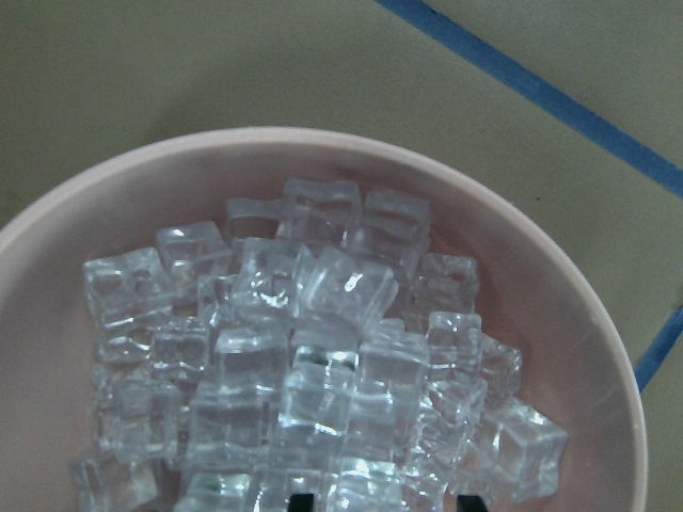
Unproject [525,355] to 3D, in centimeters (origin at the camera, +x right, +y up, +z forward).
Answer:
(6.4, -3.5, 17.2)

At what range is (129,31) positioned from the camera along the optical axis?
0.205 metres

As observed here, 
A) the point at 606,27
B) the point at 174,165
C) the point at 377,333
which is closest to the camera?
the point at 174,165

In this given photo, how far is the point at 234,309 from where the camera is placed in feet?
0.539

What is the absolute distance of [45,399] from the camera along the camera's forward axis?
0.571 ft

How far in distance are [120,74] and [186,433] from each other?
0.148 m

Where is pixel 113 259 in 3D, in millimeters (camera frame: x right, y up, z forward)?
(-77, -2, 166)

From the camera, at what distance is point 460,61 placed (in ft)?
0.684

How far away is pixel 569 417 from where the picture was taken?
15.8cm

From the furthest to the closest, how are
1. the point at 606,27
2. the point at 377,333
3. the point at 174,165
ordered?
the point at 606,27
the point at 377,333
the point at 174,165

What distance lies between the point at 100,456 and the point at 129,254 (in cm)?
8.0

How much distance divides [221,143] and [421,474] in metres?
0.136

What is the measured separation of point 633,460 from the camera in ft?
0.444

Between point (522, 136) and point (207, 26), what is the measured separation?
14.1 cm

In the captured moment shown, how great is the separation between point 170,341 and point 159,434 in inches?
1.42

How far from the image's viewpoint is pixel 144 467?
0.609 ft

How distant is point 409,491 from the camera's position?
0.181 m

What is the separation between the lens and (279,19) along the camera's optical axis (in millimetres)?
205

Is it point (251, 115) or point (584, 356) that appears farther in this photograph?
point (251, 115)

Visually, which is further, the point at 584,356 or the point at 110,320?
the point at 110,320

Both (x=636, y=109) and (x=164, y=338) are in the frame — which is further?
(x=636, y=109)

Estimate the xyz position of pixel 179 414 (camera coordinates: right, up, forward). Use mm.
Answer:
(-59, -58, 178)

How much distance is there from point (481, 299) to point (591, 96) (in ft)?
0.356
